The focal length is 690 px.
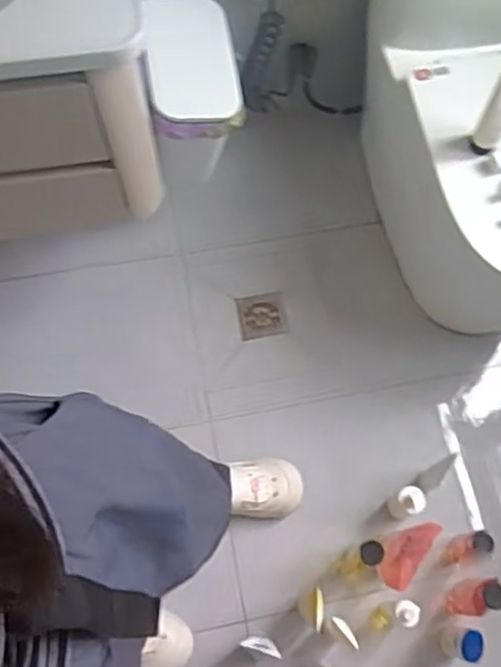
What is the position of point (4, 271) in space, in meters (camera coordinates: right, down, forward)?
(-0.527, -0.133, 1.525)

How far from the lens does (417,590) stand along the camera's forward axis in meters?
1.353

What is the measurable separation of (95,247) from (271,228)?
1.378ft

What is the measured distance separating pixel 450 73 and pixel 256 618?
1092 mm

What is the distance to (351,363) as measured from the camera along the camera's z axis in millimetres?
1516

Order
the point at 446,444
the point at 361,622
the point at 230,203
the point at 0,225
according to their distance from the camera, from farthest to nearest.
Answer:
the point at 230,203
the point at 446,444
the point at 361,622
the point at 0,225

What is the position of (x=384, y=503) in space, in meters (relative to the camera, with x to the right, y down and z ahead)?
(0.275, 0.349, 1.406)

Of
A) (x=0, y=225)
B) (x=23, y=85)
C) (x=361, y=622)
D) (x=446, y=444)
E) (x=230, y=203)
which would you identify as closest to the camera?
(x=23, y=85)

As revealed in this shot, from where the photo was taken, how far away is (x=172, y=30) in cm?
116.5

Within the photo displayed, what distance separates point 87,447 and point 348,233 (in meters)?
1.154

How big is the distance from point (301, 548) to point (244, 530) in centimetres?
11.9

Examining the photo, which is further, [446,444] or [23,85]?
[446,444]

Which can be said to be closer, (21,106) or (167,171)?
(21,106)

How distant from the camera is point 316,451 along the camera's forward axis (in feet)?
4.752

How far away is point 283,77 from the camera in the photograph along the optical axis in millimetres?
1535

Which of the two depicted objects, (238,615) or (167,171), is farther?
(167,171)

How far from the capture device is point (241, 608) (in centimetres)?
135.3

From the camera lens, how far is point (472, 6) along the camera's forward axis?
1.233 m

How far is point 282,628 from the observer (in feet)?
4.374

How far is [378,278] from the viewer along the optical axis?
1.583 m

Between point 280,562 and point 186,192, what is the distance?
874mm

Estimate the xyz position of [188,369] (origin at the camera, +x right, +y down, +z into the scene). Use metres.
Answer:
(-0.132, 0.079, 1.514)
